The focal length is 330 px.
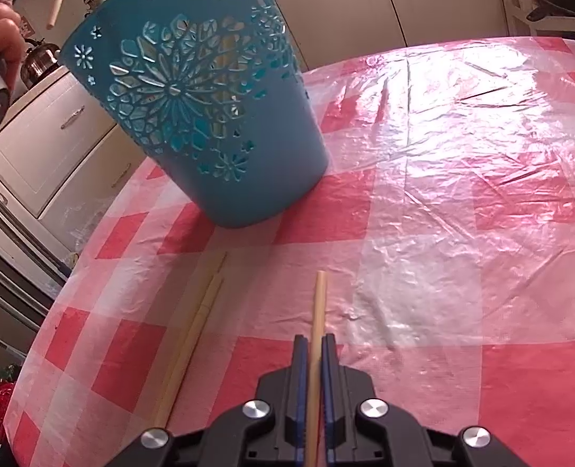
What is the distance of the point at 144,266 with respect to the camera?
0.786 ft

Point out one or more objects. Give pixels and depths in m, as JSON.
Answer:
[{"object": "checked tablecloth", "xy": [528, 230], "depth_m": 0.115}]

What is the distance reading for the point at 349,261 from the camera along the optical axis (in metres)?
0.153

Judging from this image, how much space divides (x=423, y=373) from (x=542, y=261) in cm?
6.9

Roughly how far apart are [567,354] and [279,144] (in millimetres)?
171

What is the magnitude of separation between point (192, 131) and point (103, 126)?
1.293 m

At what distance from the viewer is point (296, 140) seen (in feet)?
0.609

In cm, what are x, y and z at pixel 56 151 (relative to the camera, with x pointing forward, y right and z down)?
(95.9, -86.3, -32.5)

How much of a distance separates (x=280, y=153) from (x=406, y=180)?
7.3 cm

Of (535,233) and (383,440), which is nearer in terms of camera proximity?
(383,440)

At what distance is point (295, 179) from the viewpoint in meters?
0.197

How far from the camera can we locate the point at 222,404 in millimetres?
129

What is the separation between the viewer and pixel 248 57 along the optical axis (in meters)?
0.144

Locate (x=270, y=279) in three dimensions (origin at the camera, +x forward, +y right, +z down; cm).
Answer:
(16.9, -0.9, 2.4)

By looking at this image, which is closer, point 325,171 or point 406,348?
point 406,348

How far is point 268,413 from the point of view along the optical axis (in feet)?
0.240

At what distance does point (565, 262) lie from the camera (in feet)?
0.316

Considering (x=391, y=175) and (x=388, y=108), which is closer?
(x=391, y=175)
